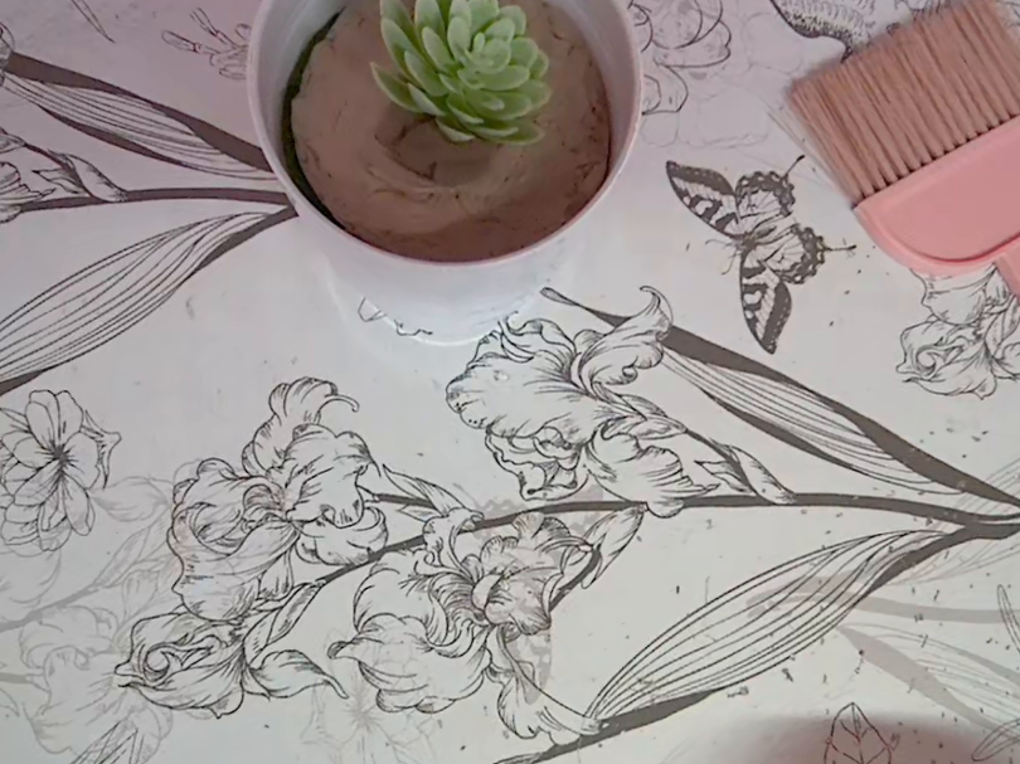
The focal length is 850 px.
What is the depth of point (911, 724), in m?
0.365
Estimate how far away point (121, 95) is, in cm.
39.1
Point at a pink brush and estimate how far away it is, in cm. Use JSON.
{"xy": [937, 118], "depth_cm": 40.8}
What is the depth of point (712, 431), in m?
0.382
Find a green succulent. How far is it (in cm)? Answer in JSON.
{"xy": [467, 77], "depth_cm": 27.0}
